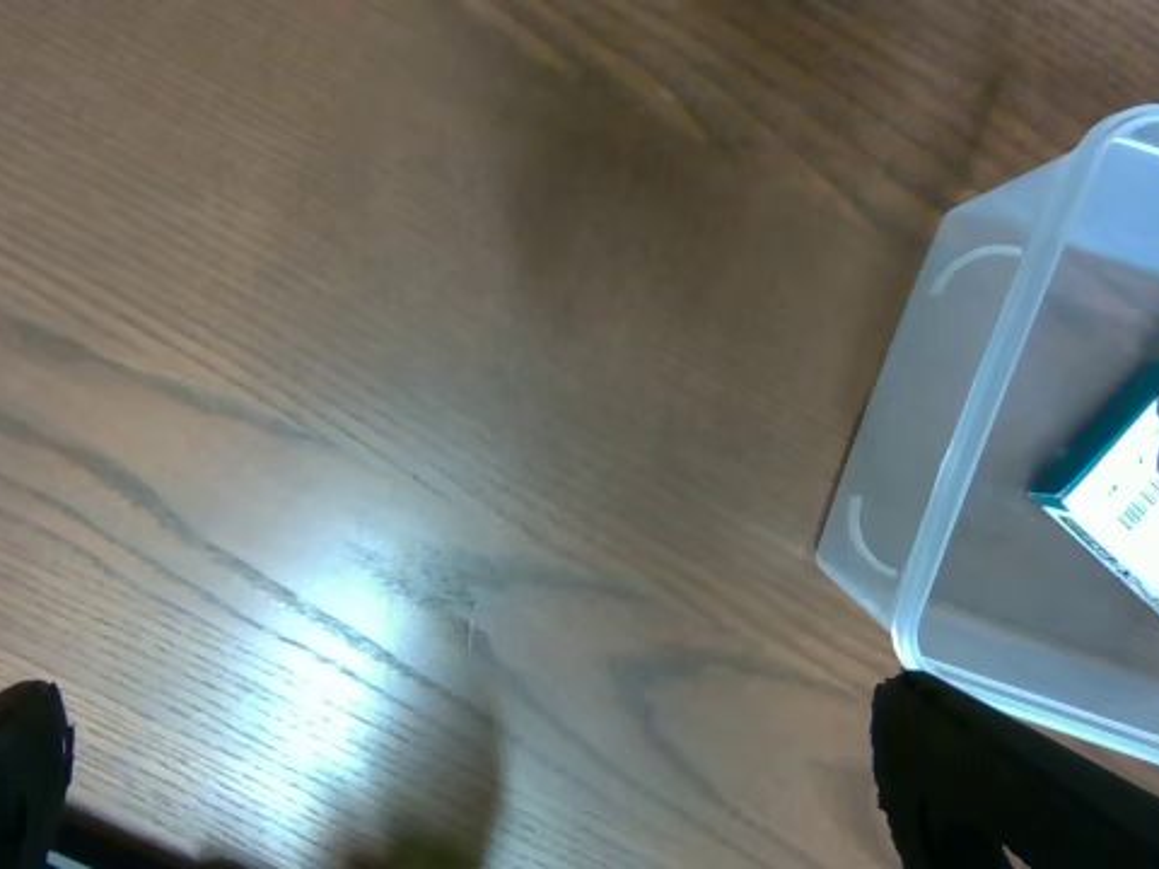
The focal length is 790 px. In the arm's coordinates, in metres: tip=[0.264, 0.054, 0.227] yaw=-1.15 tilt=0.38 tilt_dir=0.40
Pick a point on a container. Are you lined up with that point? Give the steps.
Container: pixel (1087, 261)
Spot straight below the gripper: (487, 475)
Gap right in the picture ≈ 0.248 m
Gap up in the picture ≈ 0.094 m
Picture right, in the arm's axes = (cos(yaw), sin(yaw)) = (cos(-1.15), sin(-1.15)) = (0.408, -0.913)
Picture up, in the arm's axes = (-sin(yaw), cos(yaw)) = (0.913, 0.408)
Move = gap right × picture right + gap up × picture up = 0.248 × (0.408, -0.913) + 0.094 × (0.913, 0.408) = (0.187, -0.188) m
New position = tip + move = (0.264, 0.054) + (0.187, -0.188) = (0.451, -0.134) m
Distance to move = √(0.187² + (-0.188)²) = 0.265 m
Lined up (within 0.02 m)? 0.265 ≥ 0.02, so no
